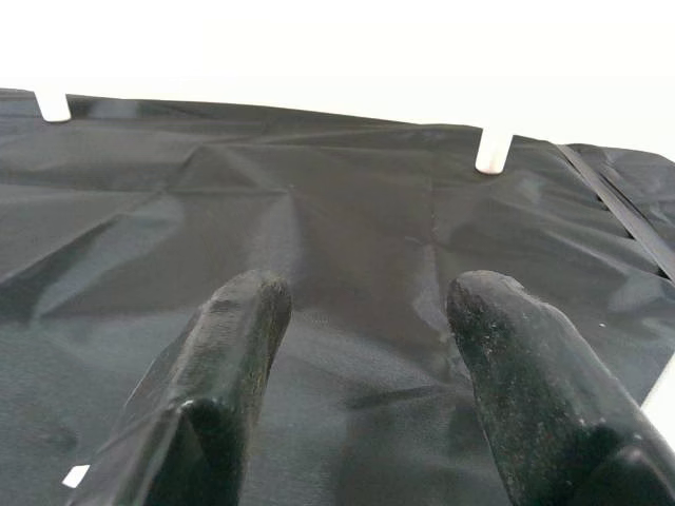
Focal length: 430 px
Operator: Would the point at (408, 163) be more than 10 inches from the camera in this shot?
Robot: Yes.
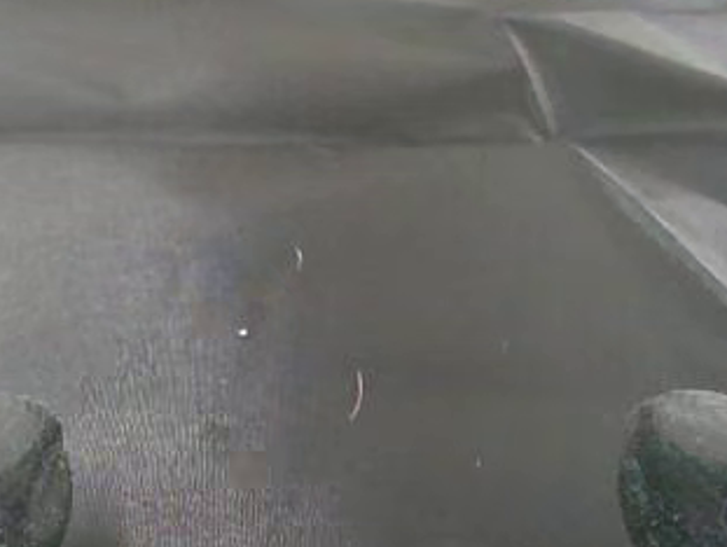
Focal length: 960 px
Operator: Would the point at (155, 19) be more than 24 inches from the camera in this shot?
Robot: No.
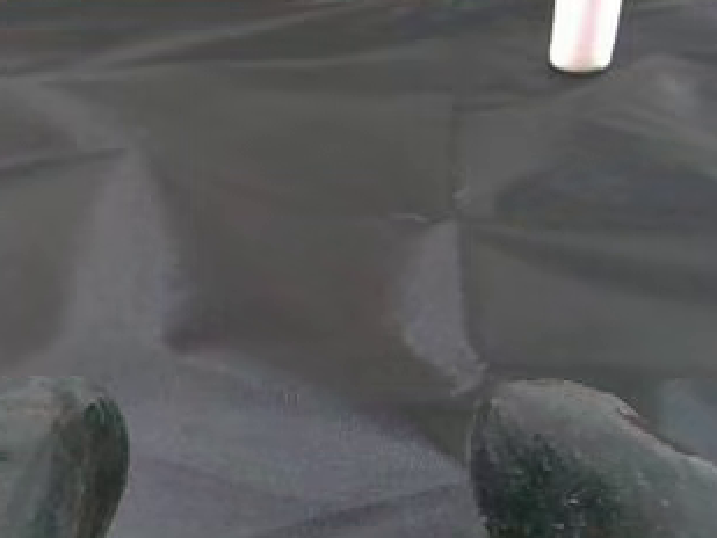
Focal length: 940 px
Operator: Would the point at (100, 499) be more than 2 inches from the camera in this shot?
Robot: Yes.
